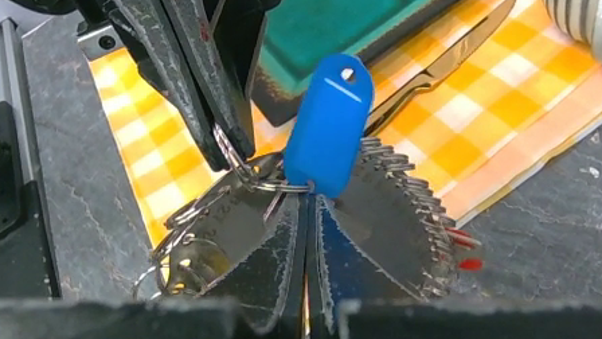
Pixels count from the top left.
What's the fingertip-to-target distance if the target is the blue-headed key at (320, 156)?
1.5 cm.
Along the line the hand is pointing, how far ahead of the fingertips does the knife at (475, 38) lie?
23.9 cm.
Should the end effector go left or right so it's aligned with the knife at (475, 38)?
Right.
